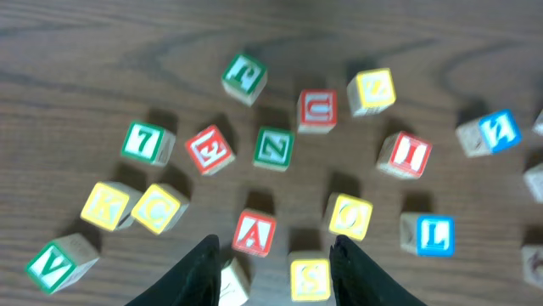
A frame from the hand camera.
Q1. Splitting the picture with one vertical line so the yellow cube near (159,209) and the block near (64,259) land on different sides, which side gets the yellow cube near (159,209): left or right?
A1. right

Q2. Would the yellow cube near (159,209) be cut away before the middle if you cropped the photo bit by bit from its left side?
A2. yes

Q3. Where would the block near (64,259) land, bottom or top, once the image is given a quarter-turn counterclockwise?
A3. bottom

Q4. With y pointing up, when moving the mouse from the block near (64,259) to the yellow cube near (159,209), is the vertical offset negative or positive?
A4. positive

